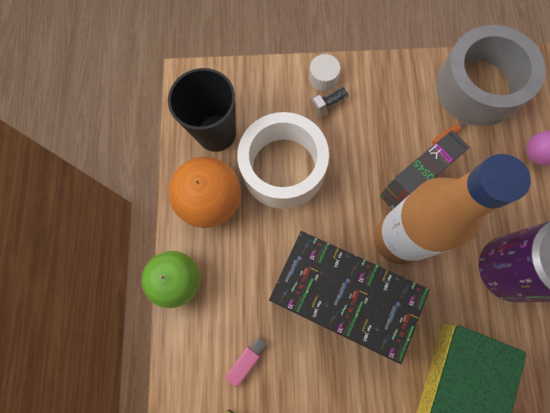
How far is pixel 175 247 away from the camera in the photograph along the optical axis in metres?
0.468

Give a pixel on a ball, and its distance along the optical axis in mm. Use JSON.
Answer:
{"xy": [543, 148], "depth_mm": 446}

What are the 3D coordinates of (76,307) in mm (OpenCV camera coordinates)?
(-470, 239, 942)

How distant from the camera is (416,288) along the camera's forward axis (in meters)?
0.386

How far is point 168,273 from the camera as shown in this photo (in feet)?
1.328

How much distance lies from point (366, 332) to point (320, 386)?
96 mm

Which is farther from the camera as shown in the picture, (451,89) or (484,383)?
(451,89)

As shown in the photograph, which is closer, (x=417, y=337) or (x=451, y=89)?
(x=417, y=337)

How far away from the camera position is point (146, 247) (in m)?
1.262

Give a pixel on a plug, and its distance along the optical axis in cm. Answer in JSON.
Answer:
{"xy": [245, 362], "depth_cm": 42.4}

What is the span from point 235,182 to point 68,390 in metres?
0.767

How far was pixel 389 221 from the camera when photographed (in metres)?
0.394

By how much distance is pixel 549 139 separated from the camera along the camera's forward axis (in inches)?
17.46

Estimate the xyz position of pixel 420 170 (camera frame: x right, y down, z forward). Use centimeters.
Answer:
(14.9, -3.7, 40.6)

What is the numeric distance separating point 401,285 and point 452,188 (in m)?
0.142

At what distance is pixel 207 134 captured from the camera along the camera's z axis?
0.426m

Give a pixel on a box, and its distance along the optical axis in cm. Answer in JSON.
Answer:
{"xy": [350, 296], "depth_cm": 38.6}

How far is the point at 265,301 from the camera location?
1.475 ft

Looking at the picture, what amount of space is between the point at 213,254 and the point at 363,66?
12.08 inches
